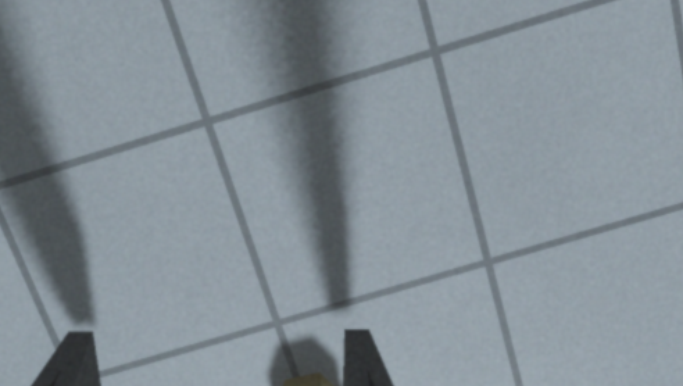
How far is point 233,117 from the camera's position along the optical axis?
0.407ft

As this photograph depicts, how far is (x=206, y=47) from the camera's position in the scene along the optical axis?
0.396ft

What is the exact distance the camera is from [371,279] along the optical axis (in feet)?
0.439

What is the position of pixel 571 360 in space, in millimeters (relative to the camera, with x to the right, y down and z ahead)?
(36, 26, 141)

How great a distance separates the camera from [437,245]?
0.133m

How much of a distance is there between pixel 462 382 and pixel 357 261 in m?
0.027

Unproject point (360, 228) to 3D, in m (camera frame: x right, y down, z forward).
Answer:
(0.003, 0.005, 0.131)

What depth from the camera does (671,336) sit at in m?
0.141

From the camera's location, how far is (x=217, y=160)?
0.126 m

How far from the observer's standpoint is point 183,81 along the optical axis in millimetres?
122

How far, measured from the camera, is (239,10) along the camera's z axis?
120 mm

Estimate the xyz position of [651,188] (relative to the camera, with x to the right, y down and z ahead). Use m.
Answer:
(0.045, -0.001, 0.133)

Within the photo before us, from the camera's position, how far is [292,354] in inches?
5.39
